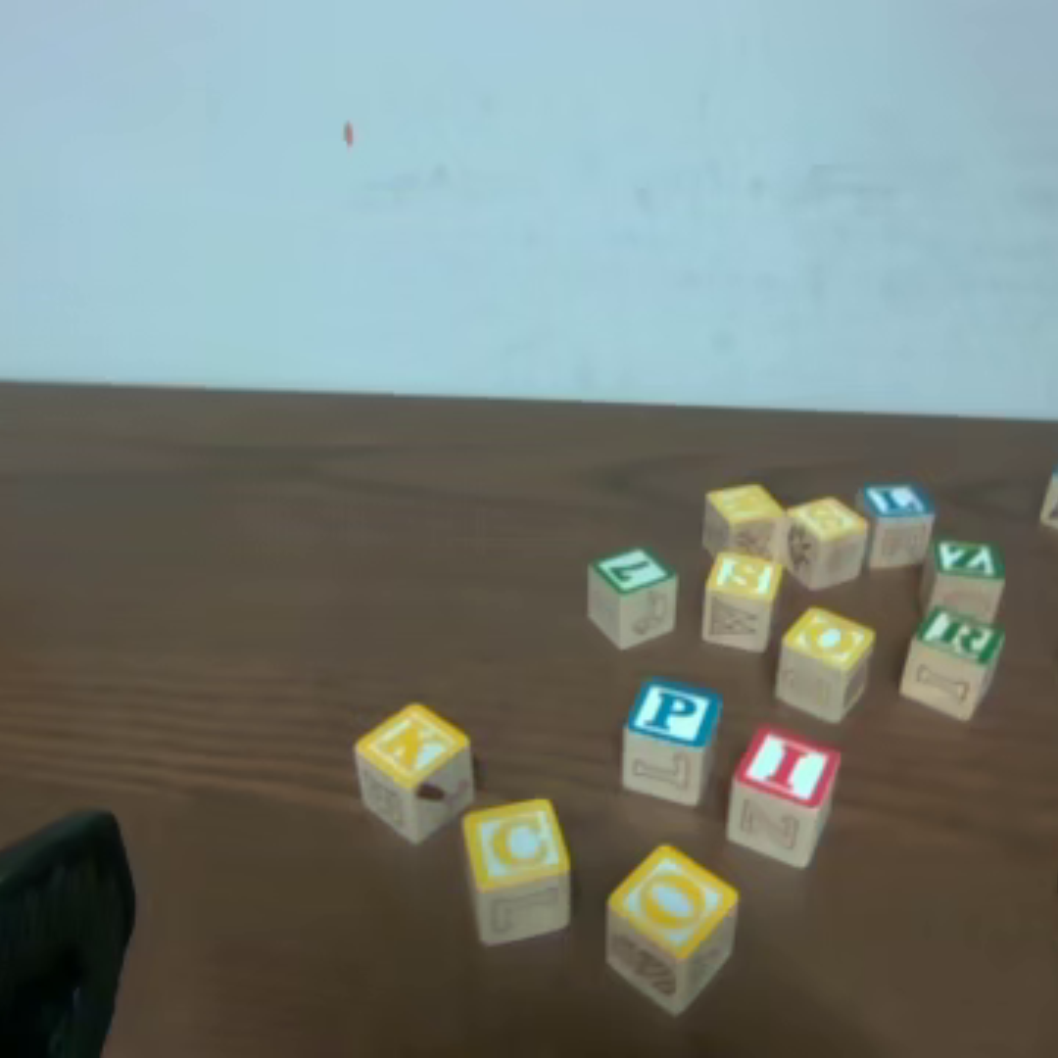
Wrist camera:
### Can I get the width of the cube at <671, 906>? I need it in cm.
3.8

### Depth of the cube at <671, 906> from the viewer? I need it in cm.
28.4

